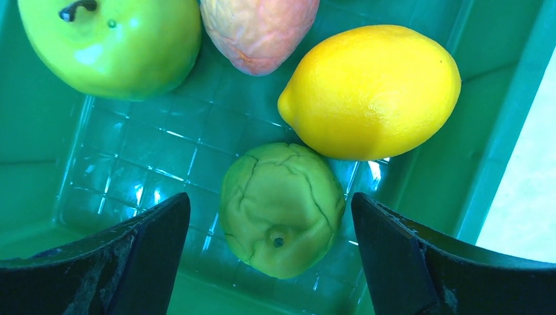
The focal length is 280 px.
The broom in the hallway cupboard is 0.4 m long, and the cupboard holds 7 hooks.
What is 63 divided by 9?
63 divided by 9 is 7.
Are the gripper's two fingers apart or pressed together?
They are apart.
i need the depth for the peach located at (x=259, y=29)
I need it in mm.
Approximately 129 mm.
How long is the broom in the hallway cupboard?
The broom is 0.4 m long.
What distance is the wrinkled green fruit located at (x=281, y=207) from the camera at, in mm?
Approximately 122 mm.
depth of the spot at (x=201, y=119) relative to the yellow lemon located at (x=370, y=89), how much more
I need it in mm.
Approximately 65 mm.
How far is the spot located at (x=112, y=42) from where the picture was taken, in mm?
Approximately 117 mm.
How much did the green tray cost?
Can't tell from the photo.
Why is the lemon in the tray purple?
The lemon isn't purple; it's yellow.
